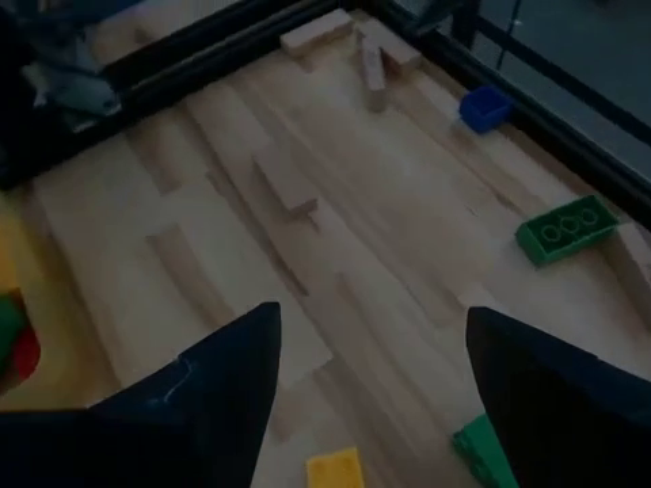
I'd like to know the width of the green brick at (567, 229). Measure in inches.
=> about 1.4 inches
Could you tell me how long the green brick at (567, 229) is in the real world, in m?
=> about 0.069 meters
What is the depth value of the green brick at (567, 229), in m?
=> about 0.329 meters
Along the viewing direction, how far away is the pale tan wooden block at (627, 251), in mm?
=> about 308 millimeters
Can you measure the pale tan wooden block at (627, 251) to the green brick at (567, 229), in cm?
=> about 4.1 centimeters
